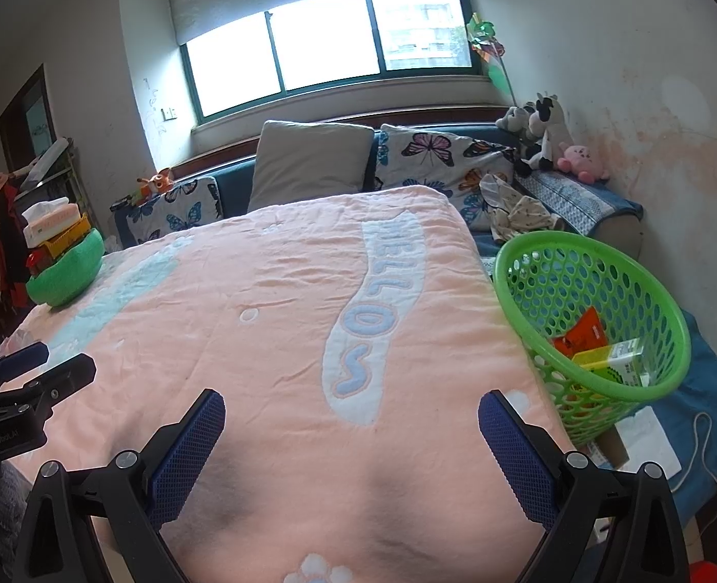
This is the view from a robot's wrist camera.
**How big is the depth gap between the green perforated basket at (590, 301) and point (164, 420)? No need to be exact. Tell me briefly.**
Something like 141 mm.

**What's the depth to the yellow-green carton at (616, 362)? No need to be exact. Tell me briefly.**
Close to 249 mm.

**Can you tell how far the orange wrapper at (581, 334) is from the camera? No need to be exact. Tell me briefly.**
Approximately 349 mm.

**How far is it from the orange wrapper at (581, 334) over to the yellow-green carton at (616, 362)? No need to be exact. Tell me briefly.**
It's about 105 mm.

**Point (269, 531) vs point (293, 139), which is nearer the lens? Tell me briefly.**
That's point (269, 531).

